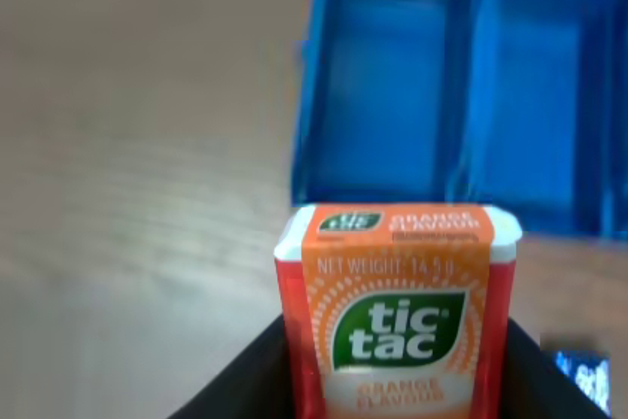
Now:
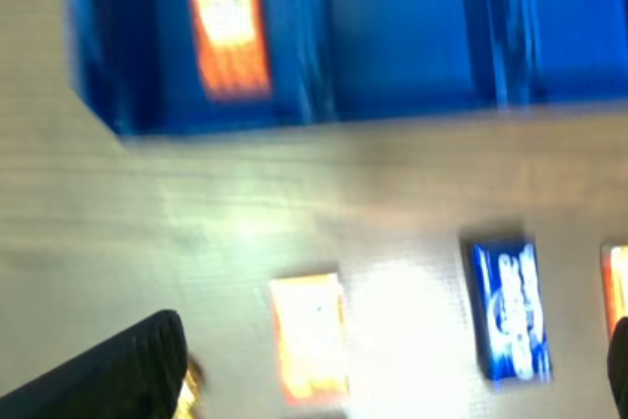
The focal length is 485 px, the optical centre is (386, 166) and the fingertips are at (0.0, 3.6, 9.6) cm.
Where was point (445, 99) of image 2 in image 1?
[549, 215]
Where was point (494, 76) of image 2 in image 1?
[600, 206]
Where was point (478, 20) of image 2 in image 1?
[586, 158]
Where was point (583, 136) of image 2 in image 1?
out of view
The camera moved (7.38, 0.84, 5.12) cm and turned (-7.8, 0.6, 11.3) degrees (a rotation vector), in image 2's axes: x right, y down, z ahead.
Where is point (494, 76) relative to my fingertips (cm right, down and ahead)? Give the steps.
Same point in image 1: (600, 206)
Lens distortion: small
With the camera's turn undone = (600, 206) rotated by (7.8, -0.6, -11.3) degrees = (592, 98)
Disparity in x = 592 - 494 = 98 px
Pixels from centre = 592 - 386 = 206 px
Depth = (focal length * move right - pixels from centre * move ahead) / disparity = (485 * 7.38 - 206 * 5.12) / 98 = (3579.3 - 1054.72) / 98 = 2524.58 / 98 = 25.8 cm
Right of the camera = (x - centre x) * depth / focal length = (494 - 386) * 25.8 / 485 = 5.7 cm
Down from the camera = (y - centre y) * depth / focal length = (76 - 166) * 25.8 / 485 = -4.8 cm
From the fingertips = (right, down, depth) - fingertips = (5.7, -4.8, 25.8) - (0.0, 3.6, 9.6) = (5.7, -8.4, 16.2) cm
Between the fingers? no
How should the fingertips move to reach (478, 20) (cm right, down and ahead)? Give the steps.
Same point in image 1: (586, 158)
Lens distortion: small
With the camera's turn undone = (586, 158) rotated by (7.8, -0.6, -11.3) degrees = (571, 53)
Disparity in x = 571 - 478 = 93 px
Pixels from centre = 571 - 386 = 185 px
Depth = (focal length * move right - pixels from centre * move ahead) / disparity = (485 * 7.38 - 185 * 5.12) / 93 = (3579.3 - 947.2) / 93 = 2632.1 / 93 = 28.3 cm
Right of the camera = (x - centre x) * depth / focal length = (478 - 386) * 28.3 / 485 = 5.4 cm
Down from the camera = (y - centre y) * depth / focal length = (20 - 166) * 28.3 / 485 = -8.5 cm
From the fingertips = (right, down, depth) - fingertips = (5.4, -8.5, 28.3) - (0.0, 3.6, 9.6) = (5.4, -12.1, 18.7) cm
Between the fingers? no
